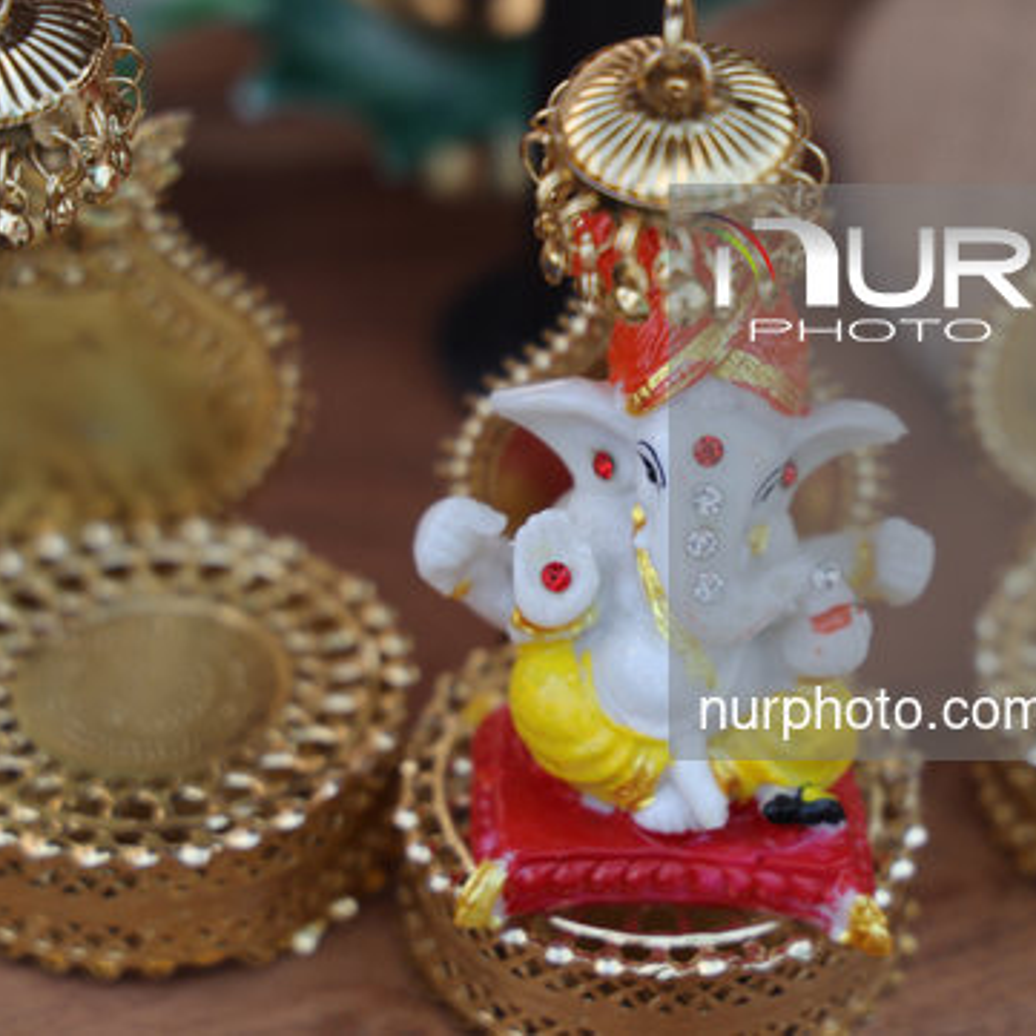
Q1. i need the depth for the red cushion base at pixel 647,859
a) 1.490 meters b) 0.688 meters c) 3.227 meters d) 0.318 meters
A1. d)

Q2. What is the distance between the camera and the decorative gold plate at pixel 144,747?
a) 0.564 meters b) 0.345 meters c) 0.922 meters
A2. b)

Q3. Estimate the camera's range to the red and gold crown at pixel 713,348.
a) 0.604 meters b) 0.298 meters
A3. b)

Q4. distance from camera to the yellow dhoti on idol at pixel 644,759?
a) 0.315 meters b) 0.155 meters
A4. a)

